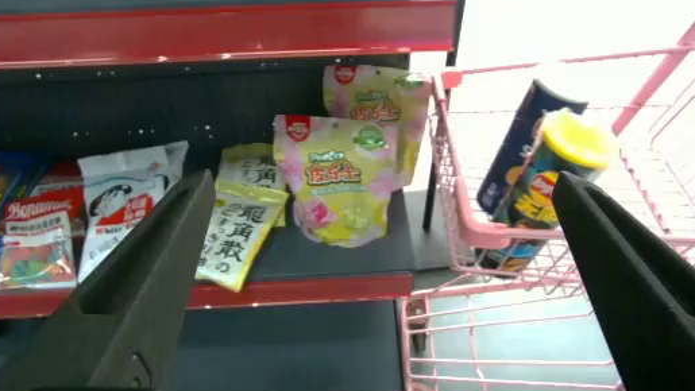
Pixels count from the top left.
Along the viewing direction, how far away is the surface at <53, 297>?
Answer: It's about 66.4 centimeters away.
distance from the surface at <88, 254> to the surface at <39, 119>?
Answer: 29.4 centimeters
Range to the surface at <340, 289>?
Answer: It's about 67.3 centimeters away.
